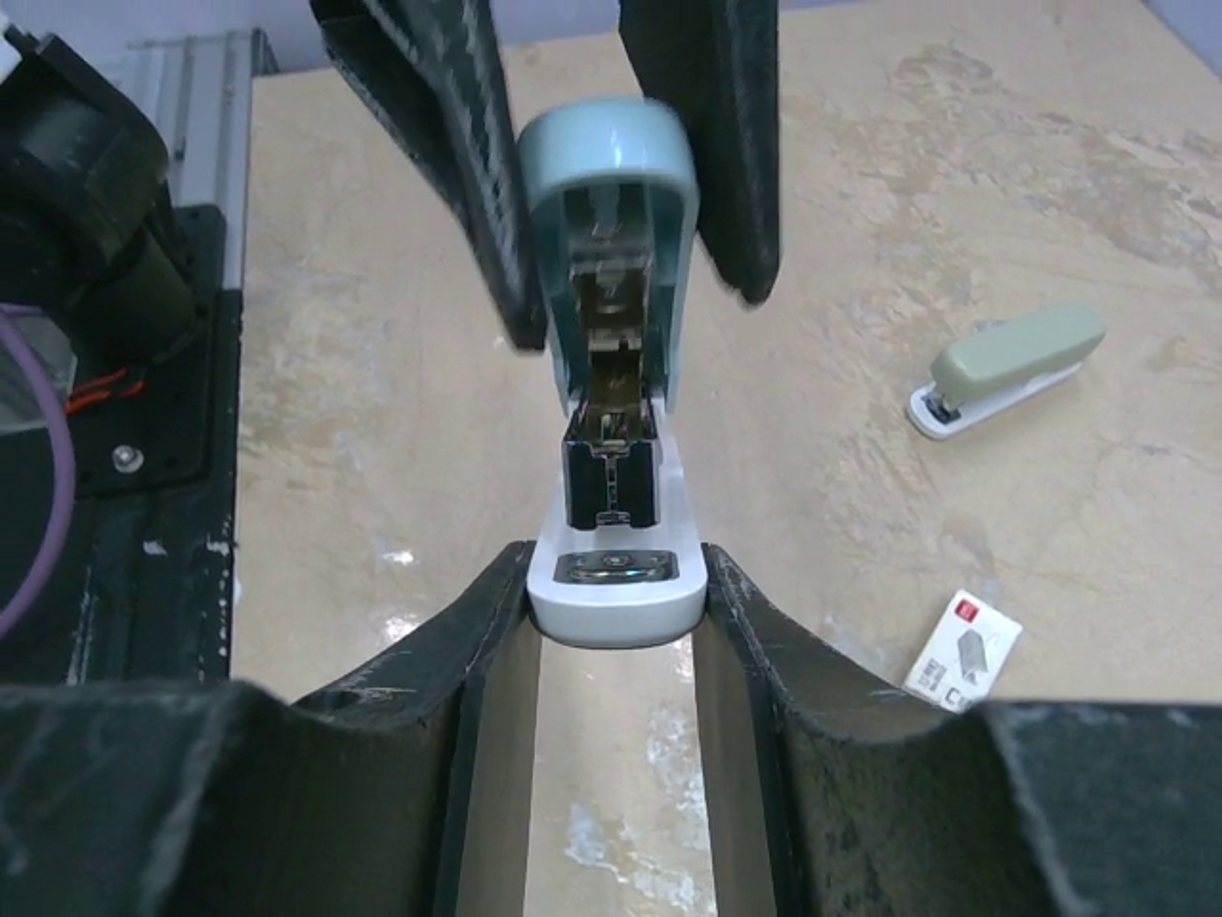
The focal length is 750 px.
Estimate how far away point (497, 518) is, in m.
0.367
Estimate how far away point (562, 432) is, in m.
0.392
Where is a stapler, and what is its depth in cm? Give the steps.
Position in the image: (617, 577)
Opposite edges: (608, 98), (617, 646)
Size in the image = sqrt((617 - 608)^2 + (646 - 98)^2) = 548 px
True size ≈ 8.1 cm
Depth = focal length * true size / size in the image = 750 * 8.1 / 548 = 11.1 cm
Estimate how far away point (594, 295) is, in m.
0.122
